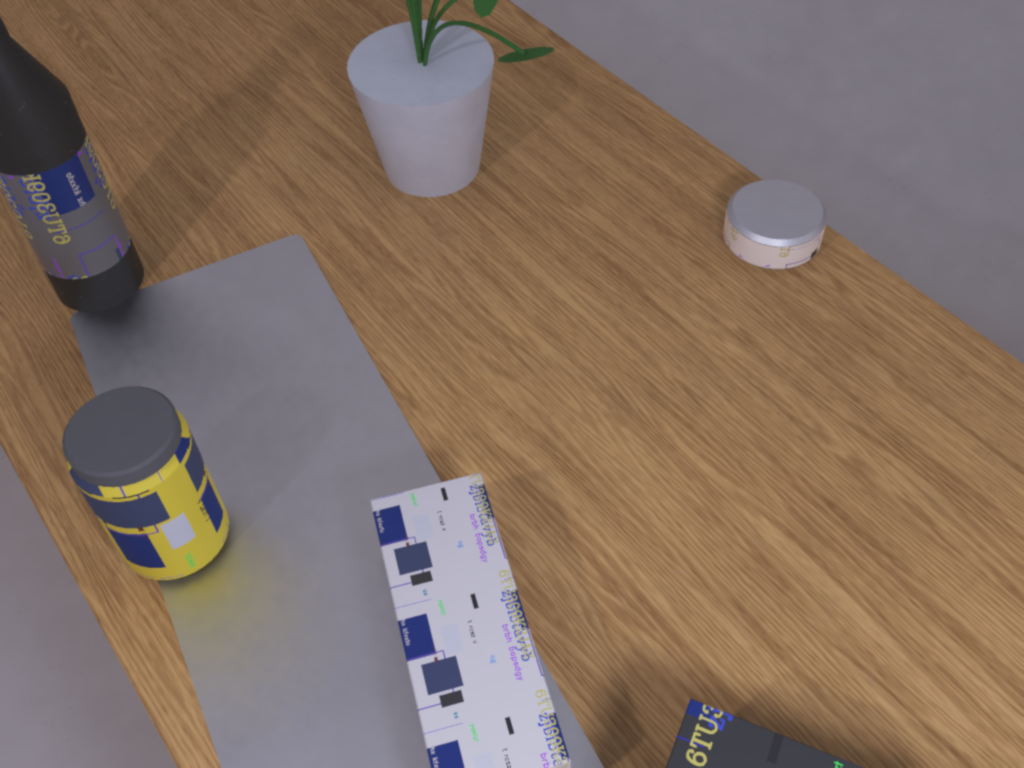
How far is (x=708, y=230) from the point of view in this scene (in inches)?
37.62

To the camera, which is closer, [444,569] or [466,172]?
[444,569]

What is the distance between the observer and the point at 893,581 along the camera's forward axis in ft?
2.398

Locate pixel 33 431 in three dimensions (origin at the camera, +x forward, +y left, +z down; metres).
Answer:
(0.839, 0.376, 0.037)

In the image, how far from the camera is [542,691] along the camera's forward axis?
0.616 metres

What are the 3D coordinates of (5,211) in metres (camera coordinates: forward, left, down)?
(1.005, 0.478, -0.163)

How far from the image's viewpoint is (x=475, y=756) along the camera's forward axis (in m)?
0.593

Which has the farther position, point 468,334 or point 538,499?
point 468,334

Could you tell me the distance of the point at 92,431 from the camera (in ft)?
2.192

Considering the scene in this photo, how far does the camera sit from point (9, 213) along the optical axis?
1.003 meters

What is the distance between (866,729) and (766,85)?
71.33 inches

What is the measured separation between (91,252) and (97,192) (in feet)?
0.170

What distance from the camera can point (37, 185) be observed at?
2.648ft

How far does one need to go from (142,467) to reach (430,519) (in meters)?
0.181

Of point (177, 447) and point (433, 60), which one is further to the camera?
point (433, 60)

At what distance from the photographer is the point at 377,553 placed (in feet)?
2.481

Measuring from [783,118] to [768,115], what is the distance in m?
0.031
